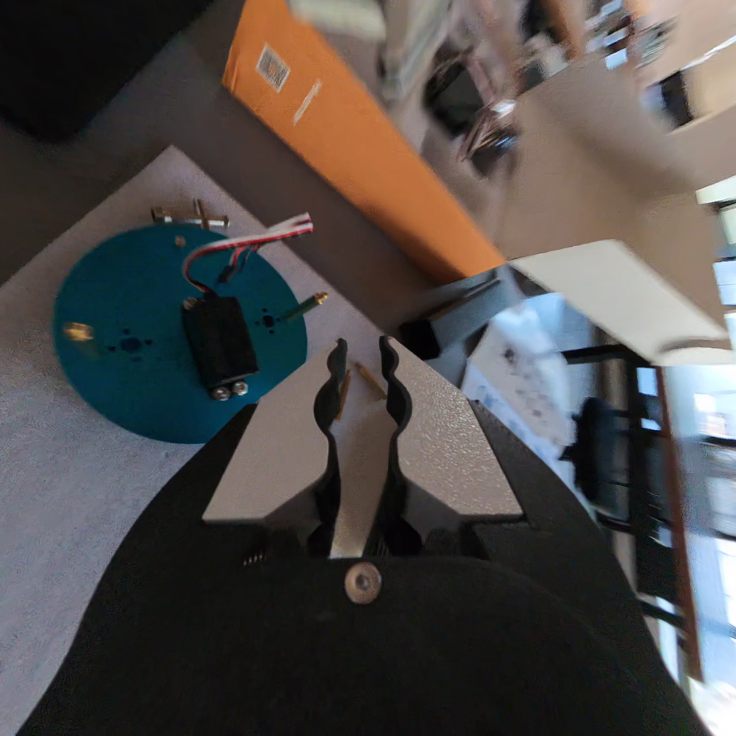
Looking at this photo, what's the depth of the single brass standoff at pixel x=306, y=308?
18.1 centimetres
Find the distance between the grey felt mat at pixel x=79, y=498 and the camera.
15.9 centimetres
For the table at pixel x=59, y=207 and the black servo block at pixel x=219, y=342, which is farther from the camera?
the table
Which is closest to the camera between pixel x=318, y=1 and pixel x=351, y=462?
pixel x=318, y=1
I'd like to know the distance between the black servo block at pixel x=219, y=342 and the single brass standoff at pixel x=306, y=308.
5.5 centimetres
Is pixel x=528, y=463 farther from the camera than pixel x=289, y=339, or is it the other way around?
pixel x=289, y=339
Depth-wise, which is further back, pixel x=333, y=544 or pixel x=595, y=158?
pixel x=595, y=158
Is pixel x=29, y=8 less than 7 centimetres out from the lens? (Y/N)
N
